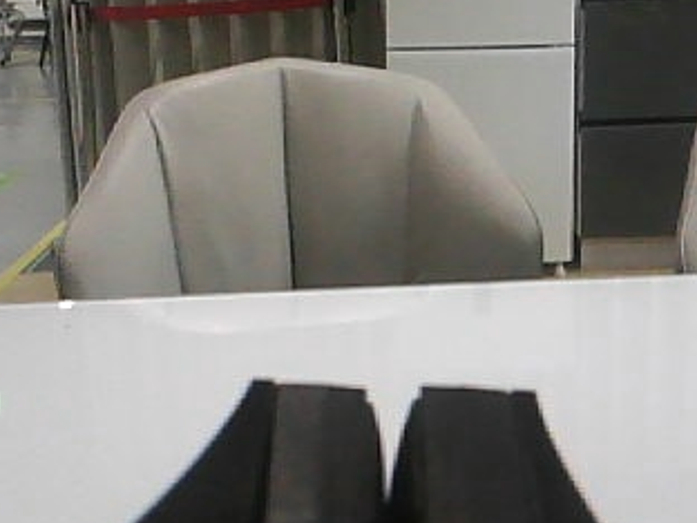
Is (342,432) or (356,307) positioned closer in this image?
(342,432)

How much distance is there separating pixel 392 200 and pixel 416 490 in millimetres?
1096

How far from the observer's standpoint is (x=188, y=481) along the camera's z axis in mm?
96

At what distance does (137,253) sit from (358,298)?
1.022 feet

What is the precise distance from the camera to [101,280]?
1.08 m

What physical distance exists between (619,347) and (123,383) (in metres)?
0.34

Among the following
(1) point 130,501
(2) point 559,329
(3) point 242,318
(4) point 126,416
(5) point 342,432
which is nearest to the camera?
(5) point 342,432

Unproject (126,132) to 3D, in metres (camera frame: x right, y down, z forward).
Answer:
(-0.235, -0.136, 1.166)

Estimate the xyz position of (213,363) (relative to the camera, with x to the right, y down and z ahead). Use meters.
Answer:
(-0.094, 0.071, 0.776)

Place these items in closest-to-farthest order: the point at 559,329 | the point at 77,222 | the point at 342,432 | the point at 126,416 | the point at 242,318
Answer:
1. the point at 342,432
2. the point at 126,416
3. the point at 559,329
4. the point at 242,318
5. the point at 77,222

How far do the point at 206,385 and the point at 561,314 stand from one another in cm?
28.4

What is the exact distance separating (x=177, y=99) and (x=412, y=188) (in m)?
0.27

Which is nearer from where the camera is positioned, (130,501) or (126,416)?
(130,501)

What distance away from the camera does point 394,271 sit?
1187mm

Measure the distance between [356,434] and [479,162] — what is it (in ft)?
3.51

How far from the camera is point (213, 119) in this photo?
3.911ft

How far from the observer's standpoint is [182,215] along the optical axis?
1169 millimetres

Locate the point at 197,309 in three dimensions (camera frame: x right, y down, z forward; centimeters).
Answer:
(-12.1, 3.8, 89.2)

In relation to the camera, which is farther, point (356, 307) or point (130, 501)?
point (356, 307)

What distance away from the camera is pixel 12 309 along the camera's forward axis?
90.7 cm

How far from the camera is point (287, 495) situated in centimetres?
9.6

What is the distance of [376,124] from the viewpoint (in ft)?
3.92

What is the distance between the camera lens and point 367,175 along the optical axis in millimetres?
1194
